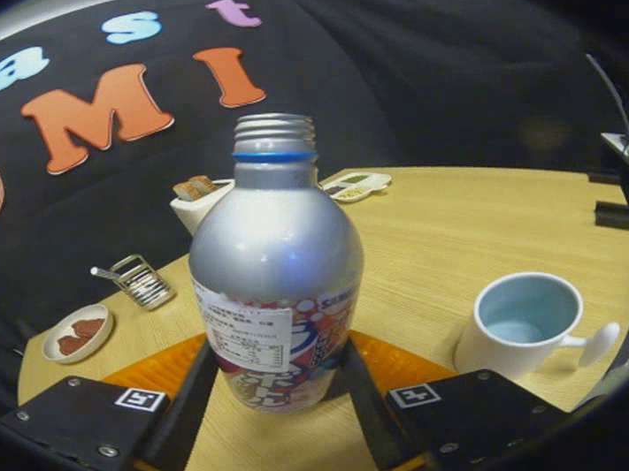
Depth-wise, of the bottle at pixel (274, 277) and point (411, 48), the nearer is the bottle at pixel (274, 277).
Point (106, 128) lies at a distance from the bottle at pixel (274, 277) of about 60.3 cm.
Comparing point (471, 94) with the table at pixel (473, 215), the nearer to the camera is the table at pixel (473, 215).
The depth of point (173, 391) is 7.3 cm.
The straight-line distance between point (362, 376) and the table at pixel (473, 215) is 31.6 cm.
The nearer to the camera, of point (362, 376) and point (251, 436), is point (362, 376).
